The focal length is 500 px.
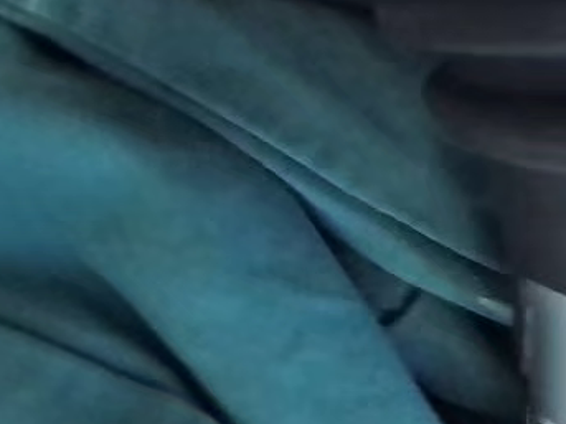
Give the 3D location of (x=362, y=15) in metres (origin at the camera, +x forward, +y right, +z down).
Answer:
(0.077, 0.013, -0.032)

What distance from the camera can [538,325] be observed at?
0.207ft

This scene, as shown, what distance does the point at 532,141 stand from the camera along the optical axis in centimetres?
7.9

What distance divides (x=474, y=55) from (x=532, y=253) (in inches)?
1.23

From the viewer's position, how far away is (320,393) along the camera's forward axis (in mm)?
78

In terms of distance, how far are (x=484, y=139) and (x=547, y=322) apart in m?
0.04

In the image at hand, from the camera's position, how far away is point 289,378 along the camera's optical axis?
0.08m

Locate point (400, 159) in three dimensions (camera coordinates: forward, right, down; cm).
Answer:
(7.4, 1.8, -0.8)

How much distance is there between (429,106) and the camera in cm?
8.6

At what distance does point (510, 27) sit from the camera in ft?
0.21

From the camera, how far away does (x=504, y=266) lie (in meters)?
0.06

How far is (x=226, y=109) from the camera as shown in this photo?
7.3 cm

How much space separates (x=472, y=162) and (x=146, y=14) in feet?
0.17

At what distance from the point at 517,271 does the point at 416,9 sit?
41mm

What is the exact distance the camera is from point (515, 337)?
7.0cm

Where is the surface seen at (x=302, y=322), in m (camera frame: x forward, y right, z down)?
(0.073, 0.003, 0.016)
